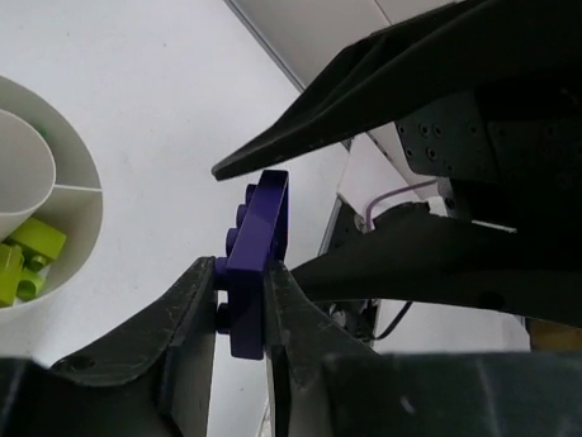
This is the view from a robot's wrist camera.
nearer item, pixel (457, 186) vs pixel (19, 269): pixel (457, 186)
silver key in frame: N
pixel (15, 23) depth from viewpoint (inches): 16.5
